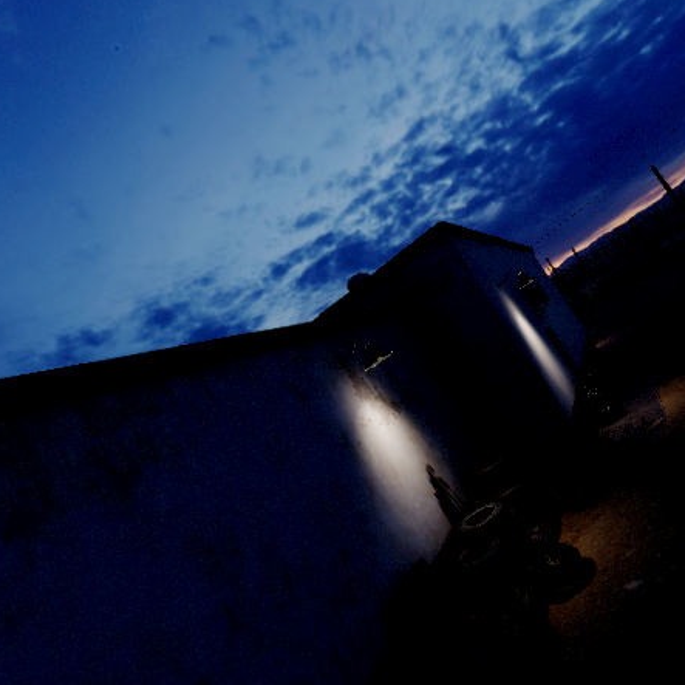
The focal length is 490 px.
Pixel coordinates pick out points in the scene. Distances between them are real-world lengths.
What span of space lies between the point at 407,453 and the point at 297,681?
11.7 feet

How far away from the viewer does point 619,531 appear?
571 centimetres

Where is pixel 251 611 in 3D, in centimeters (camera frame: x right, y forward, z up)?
(-70, 384, -211)

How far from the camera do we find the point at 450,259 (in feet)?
29.8

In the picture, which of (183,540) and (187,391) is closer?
(183,540)

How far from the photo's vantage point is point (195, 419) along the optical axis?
449 centimetres

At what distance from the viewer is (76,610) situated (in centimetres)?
301

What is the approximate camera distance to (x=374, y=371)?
299 inches

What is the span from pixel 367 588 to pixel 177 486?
7.38 ft

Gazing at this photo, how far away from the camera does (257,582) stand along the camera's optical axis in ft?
13.2

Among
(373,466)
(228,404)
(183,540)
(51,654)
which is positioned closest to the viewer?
(51,654)

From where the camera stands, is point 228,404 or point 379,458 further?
point 379,458

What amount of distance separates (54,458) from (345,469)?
123 inches

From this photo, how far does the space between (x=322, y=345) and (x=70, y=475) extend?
387cm

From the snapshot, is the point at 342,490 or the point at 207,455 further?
the point at 342,490

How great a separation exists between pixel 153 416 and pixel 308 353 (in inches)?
103

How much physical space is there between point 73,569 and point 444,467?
219 inches

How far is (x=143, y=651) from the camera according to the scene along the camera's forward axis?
3.14 meters

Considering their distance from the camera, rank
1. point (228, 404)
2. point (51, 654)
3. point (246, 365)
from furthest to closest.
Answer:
1. point (246, 365)
2. point (228, 404)
3. point (51, 654)

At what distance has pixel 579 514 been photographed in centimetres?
686

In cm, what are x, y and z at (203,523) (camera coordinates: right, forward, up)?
(-110, 396, -146)

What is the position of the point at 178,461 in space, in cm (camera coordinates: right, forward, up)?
(-134, 411, -100)

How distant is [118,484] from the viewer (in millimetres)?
3630
